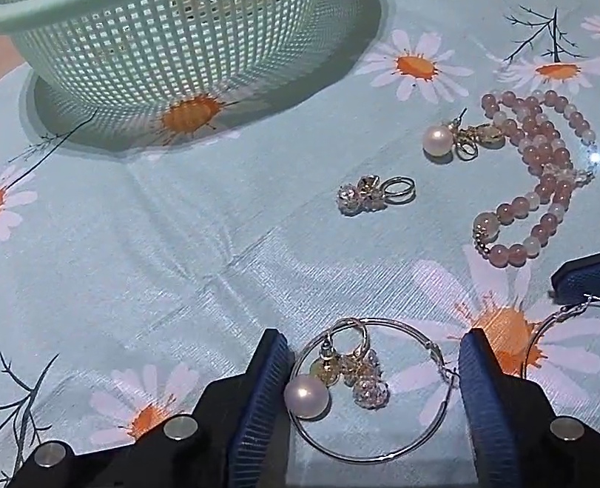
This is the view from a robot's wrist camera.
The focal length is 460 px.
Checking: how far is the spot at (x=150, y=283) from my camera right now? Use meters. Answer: Maybe 0.141 meters.
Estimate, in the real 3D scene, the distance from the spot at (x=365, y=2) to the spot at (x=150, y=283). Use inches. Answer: It's about 7.4 inches.
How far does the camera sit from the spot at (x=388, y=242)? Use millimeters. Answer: The camera is 141 millimeters from the spot at (x=388, y=242).
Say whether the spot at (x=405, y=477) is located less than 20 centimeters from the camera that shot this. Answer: Yes
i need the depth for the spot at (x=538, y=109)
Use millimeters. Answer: I'd say 169 millimeters.
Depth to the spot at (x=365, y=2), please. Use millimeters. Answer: Roughly 226 millimeters from the viewpoint.
